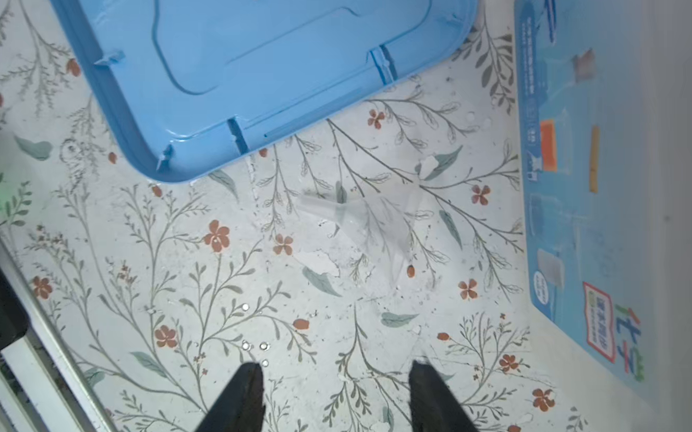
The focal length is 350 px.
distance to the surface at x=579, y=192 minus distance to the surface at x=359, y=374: -8.9 centimeters
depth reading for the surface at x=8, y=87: 22.5 centimeters
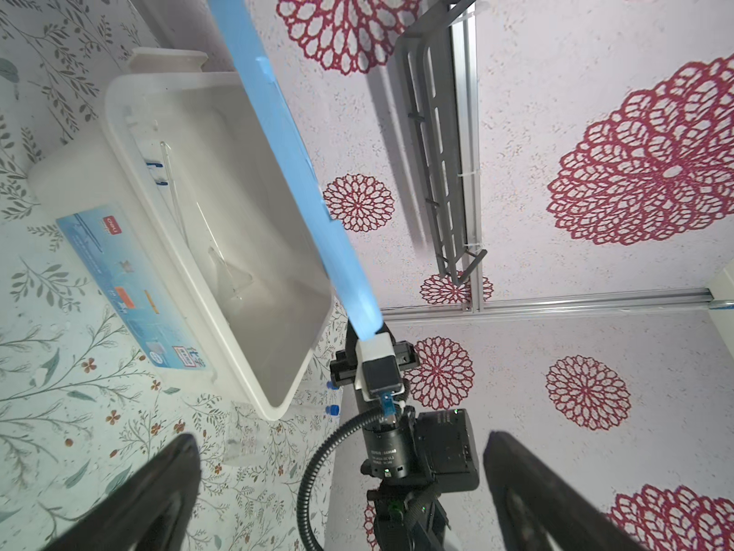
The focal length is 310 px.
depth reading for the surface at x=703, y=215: 62.6 centimeters
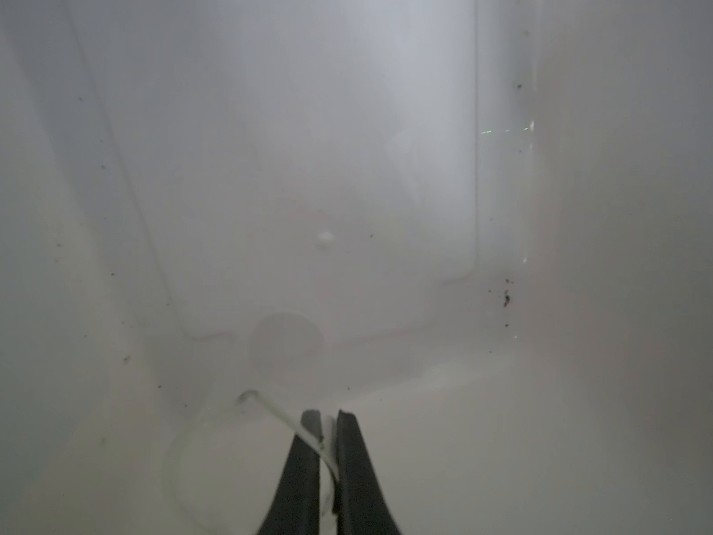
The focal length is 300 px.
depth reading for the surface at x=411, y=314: 15.4 centimeters
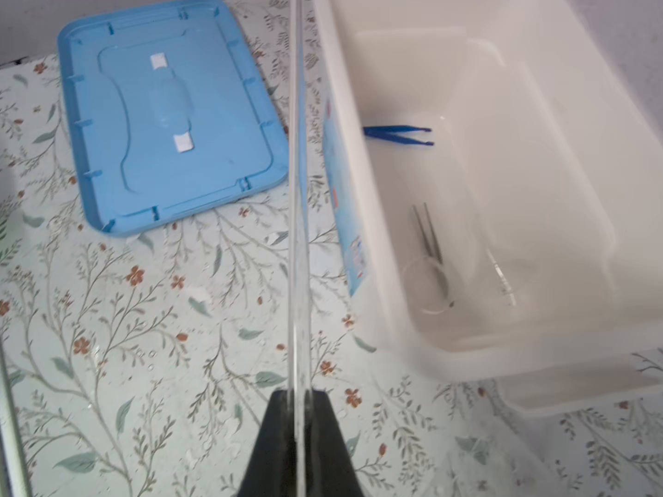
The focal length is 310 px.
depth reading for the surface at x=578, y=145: 28.6 centimeters
